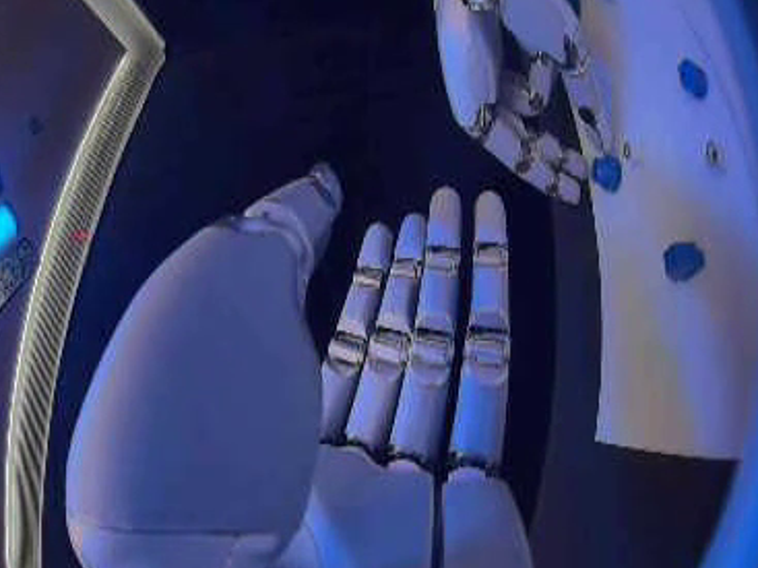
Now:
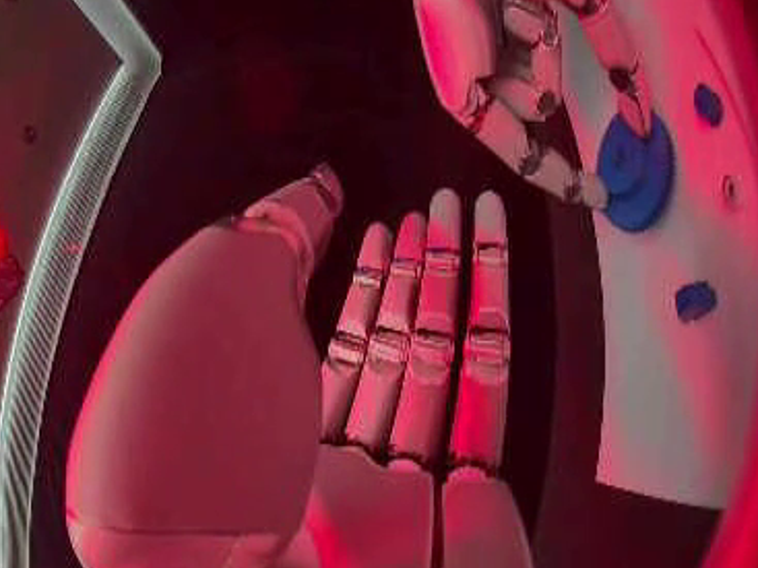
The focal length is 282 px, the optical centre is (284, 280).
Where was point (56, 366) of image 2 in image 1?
[66, 353]
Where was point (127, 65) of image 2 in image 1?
[130, 52]
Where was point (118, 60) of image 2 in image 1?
[121, 48]
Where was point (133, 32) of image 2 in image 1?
[135, 20]
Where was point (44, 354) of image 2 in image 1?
[54, 340]
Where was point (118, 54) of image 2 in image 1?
[121, 42]
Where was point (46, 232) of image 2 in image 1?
[54, 221]
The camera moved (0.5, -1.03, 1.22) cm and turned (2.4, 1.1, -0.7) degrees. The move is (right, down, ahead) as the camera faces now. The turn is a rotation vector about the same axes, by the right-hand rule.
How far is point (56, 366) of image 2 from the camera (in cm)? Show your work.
Match in image 1: (66, 353)
Lens distortion: too large to triangulate
Depth by eye ≈ 79.6 cm
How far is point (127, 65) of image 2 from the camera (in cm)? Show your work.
Match in image 1: (130, 52)
Lens distortion: too large to triangulate
Depth by eye ≈ 114.8 cm
